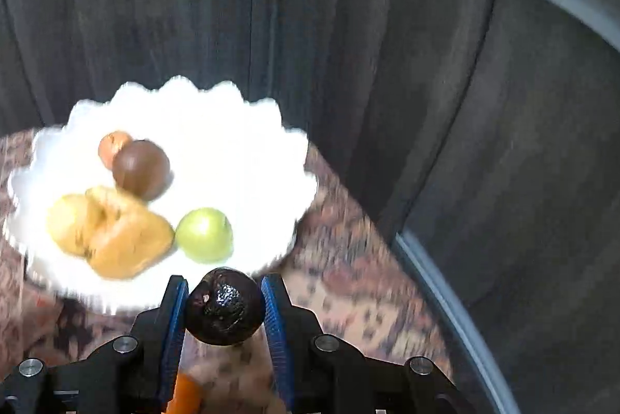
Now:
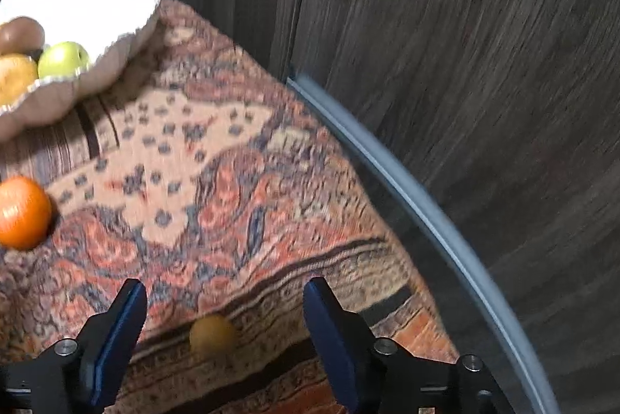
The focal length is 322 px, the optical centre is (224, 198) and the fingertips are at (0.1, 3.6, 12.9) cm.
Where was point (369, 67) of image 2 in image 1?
[481, 248]
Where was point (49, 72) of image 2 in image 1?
[190, 244]
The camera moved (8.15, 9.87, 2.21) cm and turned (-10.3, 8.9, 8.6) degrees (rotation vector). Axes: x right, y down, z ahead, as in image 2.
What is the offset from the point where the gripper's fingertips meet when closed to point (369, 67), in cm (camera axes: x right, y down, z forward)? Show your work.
Match in image 1: (481, 248)
Lens distortion: too large to triangulate
Estimated depth ≈ 26.1 cm
Right of the camera ≈ 13.5 cm
Down from the camera ≈ -12.3 cm
Offset = (right, down, depth) - fingertips = (13.5, -12.3, 26.1) - (0.1, 3.6, 12.9) = (13.4, -15.9, 13.2) cm
If I closed now, would that point be between the fingertips? no
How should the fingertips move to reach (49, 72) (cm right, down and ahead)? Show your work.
Match in image 1: (190, 244)
Lens distortion: too large to triangulate
Estimated depth ≈ 21.8 cm
Right of the camera ≈ -14.1 cm
Down from the camera ≈ -10.1 cm
Offset = (right, down, depth) - fingertips = (-14.1, -10.1, 21.8) - (0.1, 3.6, 12.9) = (-14.2, -13.7, 8.9) cm
If I closed now, would that point be between the fingertips? no
